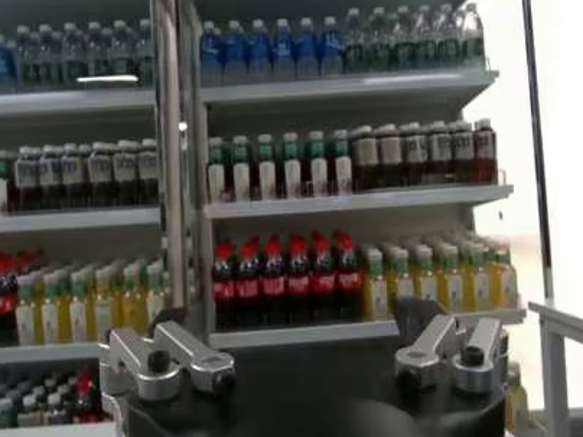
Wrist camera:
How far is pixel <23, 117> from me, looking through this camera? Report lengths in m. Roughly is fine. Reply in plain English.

The camera sees pixel <23, 117> at a depth of 1.4 m.

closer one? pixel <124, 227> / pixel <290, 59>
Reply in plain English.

Between pixel <124, 227> and pixel <290, 59>, the one closer to the camera is pixel <290, 59>.

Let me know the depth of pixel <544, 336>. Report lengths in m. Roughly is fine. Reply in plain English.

In this image, the depth of pixel <544, 336> is roughly 1.2 m.

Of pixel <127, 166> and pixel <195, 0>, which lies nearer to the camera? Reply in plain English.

Between pixel <127, 166> and pixel <195, 0>, the lens is nearest to pixel <127, 166>.

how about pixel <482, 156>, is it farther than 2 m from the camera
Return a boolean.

False

